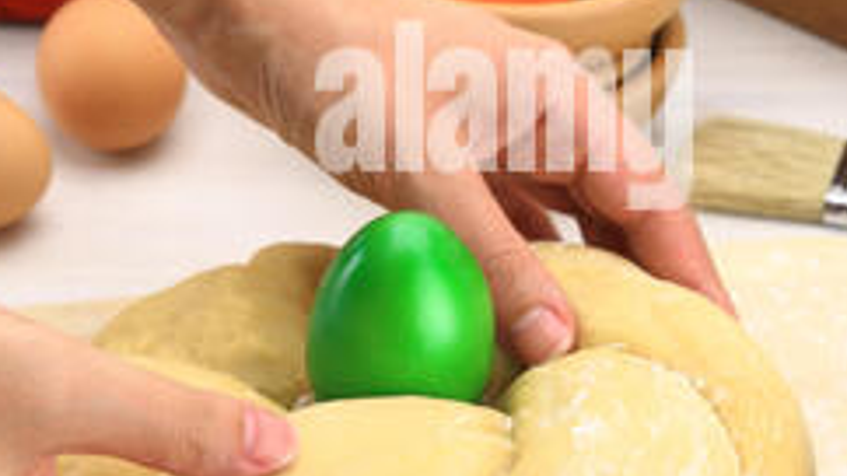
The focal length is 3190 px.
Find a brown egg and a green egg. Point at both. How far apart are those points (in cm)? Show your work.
Brown egg: at (110, 71), depth ≈ 95.8 cm
Green egg: at (404, 316), depth ≈ 76.9 cm
Offset in the image plane ≈ 11.4 cm
Depth offset = 95.8 − 76.9 = 18.9 cm
Total distance = √(offset in the image plane² + depth offset²) = √(11.4² + 18.9²) = 22.1 cm
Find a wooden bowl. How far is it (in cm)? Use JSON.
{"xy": [579, 22], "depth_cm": 93.3}
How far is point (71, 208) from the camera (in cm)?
96.7
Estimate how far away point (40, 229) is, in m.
0.957
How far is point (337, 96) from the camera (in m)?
0.833
